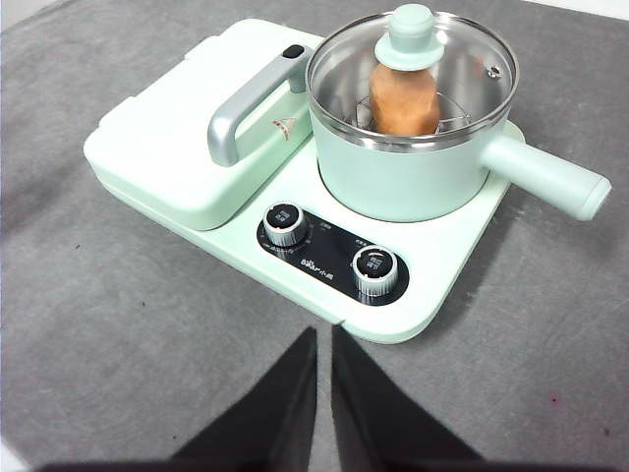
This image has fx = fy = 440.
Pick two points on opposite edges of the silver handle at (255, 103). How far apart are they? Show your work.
True size ~ 13.1 cm
Opposite edges: (210, 152), (308, 48)
Size in pixels = sqrt((308 - 210)**2 + (152 - 48)**2) = 143 px
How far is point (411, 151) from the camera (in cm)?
30.0
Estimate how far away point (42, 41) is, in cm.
71.2
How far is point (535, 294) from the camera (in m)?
0.38
